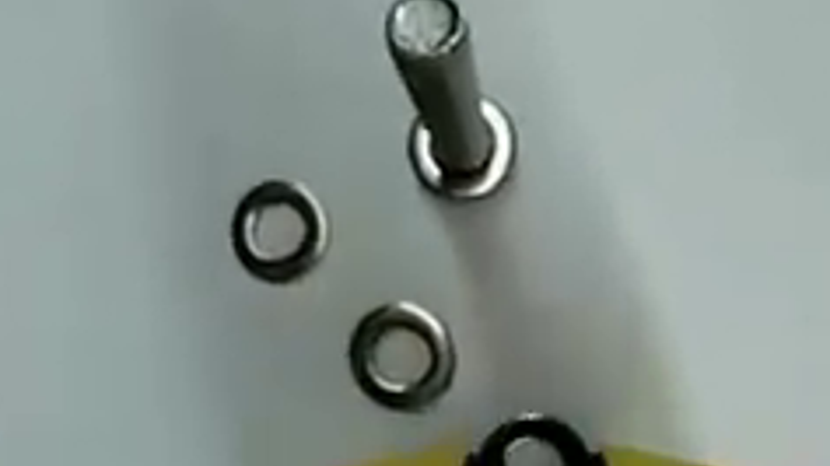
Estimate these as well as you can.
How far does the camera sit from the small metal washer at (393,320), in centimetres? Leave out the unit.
13.1
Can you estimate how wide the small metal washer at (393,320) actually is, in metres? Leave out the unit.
0.019
